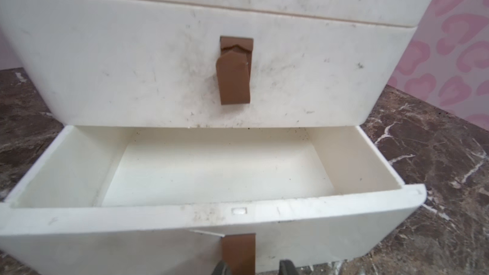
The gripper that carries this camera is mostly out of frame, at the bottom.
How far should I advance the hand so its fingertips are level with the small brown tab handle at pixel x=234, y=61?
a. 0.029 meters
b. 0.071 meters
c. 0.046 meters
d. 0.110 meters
b
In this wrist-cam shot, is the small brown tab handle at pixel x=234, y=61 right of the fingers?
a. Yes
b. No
b
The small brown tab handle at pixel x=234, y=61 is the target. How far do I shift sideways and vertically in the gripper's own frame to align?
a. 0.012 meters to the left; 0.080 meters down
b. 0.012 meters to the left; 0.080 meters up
b
